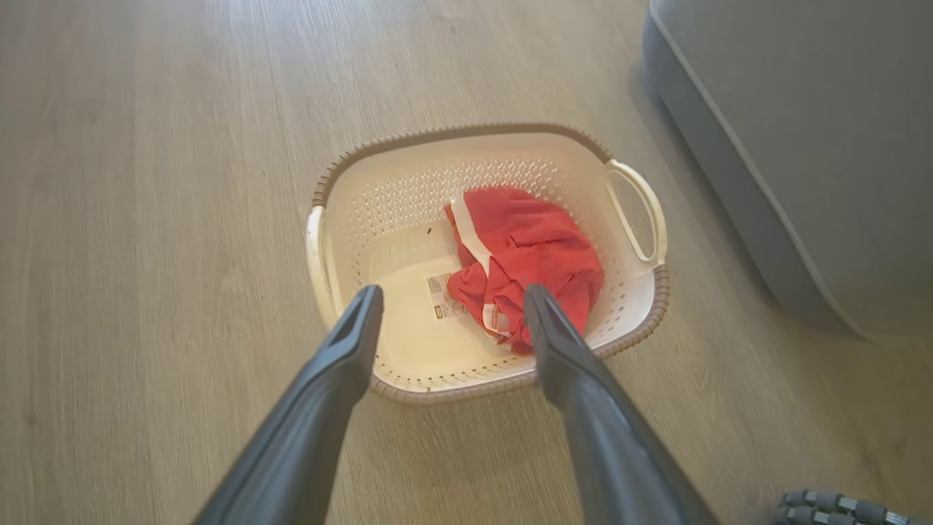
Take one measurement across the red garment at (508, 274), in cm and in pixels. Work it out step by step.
Real span ≈ 16.0 cm
Endpoints: (470, 313), (568, 215)
Span in pixels = sqrt((568 - 470)^2 + (313 - 215)^2) = 139 px
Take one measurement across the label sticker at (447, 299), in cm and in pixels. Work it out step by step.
Real span ≈ 5.4 cm
Endpoints: (442, 275), (452, 318)
Span in pixels = sqrt((452 - 442)^2 + (318 - 275)^2) = 44 px
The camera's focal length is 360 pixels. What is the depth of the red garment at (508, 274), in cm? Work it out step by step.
Depth = focal length * real span / span in pixels = 360 * 16.0 / 139 = 41.4 cm
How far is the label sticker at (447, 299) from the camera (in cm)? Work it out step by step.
Depth = focal length * real span / span in pixels = 360 * 5.4 / 44 = 44.2 cm
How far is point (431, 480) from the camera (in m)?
0.366
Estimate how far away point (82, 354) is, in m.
0.358
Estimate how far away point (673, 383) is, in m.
0.450
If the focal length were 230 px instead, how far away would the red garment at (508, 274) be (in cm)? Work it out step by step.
Depth = focal length * real span / span in pixels = 230 * 16.0 / 139 = 26.5 cm
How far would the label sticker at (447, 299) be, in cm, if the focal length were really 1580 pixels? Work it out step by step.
Depth = focal length * real span / span in pixels = 1580 * 5.4 / 44 = 193.9 cm
